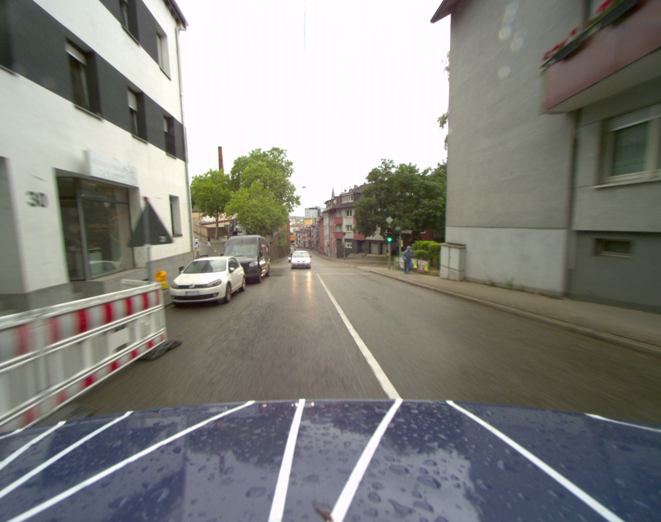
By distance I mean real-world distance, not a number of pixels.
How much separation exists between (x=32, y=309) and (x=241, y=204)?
3234 centimetres

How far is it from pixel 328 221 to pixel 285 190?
64.0 feet

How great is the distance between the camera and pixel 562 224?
25.1 ft

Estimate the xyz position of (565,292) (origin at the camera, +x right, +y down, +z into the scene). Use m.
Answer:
(5.74, 0.77, 7.74)

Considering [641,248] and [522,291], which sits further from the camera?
[522,291]

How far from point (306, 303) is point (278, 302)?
3.27ft

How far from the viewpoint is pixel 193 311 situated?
8176mm

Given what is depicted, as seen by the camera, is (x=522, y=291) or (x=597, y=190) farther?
(x=522, y=291)

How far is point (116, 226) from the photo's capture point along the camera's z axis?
884cm

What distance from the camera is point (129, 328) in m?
3.65

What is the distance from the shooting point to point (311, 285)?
13360 millimetres

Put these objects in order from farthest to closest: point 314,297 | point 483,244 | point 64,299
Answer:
1. point 483,244
2. point 314,297
3. point 64,299

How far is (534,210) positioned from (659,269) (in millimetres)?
3060

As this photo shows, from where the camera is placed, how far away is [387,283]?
14058 mm

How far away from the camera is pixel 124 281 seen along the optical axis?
7949 mm

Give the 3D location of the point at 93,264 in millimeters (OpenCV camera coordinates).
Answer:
(-7629, 114, 8502)

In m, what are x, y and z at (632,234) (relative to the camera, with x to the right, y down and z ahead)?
(5.85, -0.53, 6.24)

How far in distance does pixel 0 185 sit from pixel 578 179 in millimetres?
12076

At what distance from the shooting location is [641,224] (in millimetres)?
6081

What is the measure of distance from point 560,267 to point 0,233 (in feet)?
40.1

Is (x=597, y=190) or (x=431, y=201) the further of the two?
(x=431, y=201)

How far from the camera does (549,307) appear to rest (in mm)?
7518

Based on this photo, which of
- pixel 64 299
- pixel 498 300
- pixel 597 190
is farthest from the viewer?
pixel 498 300
